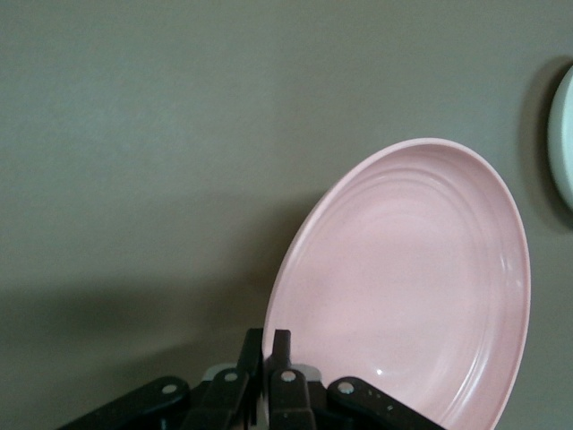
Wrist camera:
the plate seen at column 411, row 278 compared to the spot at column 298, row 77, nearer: The plate seen at column 411, row 278.
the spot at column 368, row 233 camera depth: 0.190 m.
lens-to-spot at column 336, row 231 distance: 0.179 m.
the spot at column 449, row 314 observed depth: 0.217 m.
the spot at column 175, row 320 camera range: 0.206 m.
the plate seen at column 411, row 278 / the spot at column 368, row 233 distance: 0.043 m.
